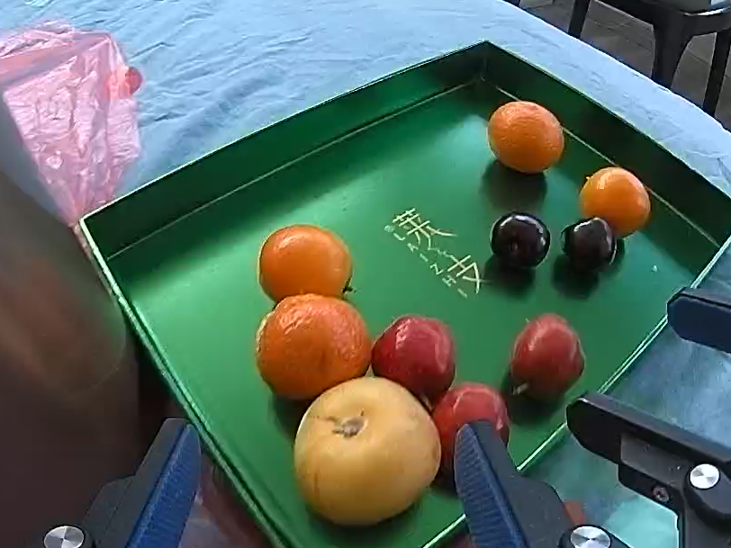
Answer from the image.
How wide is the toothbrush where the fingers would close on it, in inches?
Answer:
I'd need a view that shows the toothbrush, and this one doesn't.
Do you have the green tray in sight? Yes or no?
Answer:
Yes.
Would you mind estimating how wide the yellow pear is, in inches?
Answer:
2.0 inches.
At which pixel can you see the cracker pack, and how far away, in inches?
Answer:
This photo doesn't show any cracker pack.
